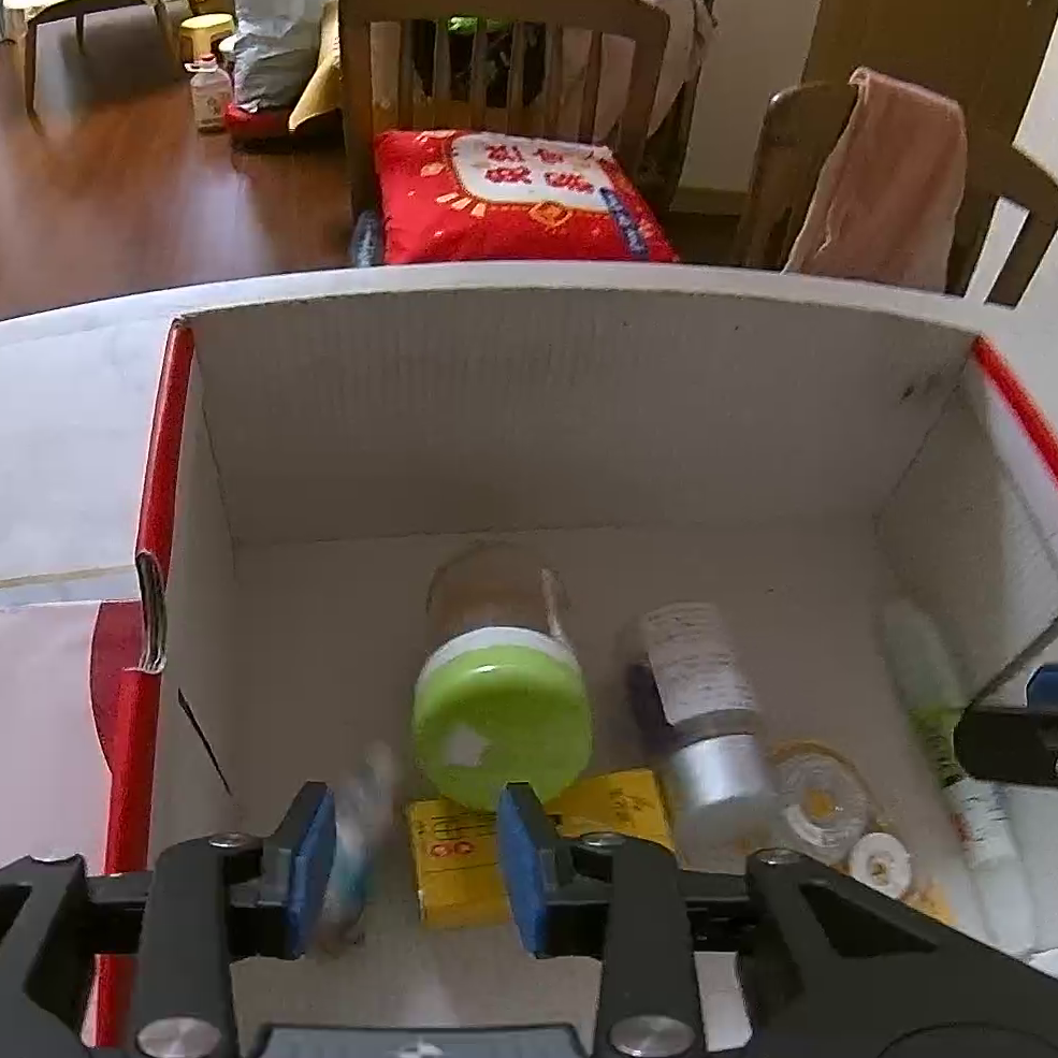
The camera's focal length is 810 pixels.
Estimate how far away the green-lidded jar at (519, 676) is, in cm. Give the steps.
Actual size ~ 4.1 cm
Edge pixels: (419, 676), (582, 676)
Size in the image = 582 - 419 = 163 px
Distance from the camera = focal length * actual size / size in the image = 810 * 4.1 / 163 = 20.4 cm
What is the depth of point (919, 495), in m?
0.282
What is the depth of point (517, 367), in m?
0.244
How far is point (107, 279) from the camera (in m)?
1.716
